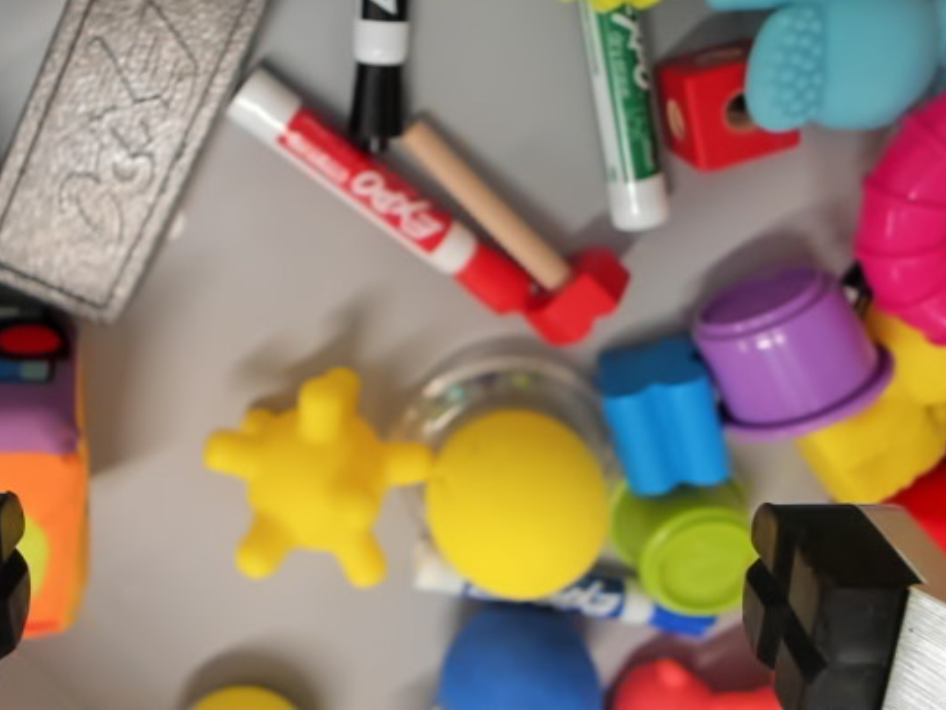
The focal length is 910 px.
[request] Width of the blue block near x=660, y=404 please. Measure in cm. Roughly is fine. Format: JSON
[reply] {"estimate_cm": 4}
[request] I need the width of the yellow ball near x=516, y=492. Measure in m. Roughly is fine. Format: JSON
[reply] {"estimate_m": 0.06}
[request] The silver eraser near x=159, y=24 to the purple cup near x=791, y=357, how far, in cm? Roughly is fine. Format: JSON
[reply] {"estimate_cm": 22}
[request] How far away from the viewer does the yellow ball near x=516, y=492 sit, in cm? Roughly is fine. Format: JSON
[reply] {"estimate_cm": 30}
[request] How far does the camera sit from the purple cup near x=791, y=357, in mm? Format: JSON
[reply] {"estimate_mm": 289}
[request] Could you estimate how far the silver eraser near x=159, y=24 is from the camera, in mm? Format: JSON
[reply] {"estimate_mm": 264}
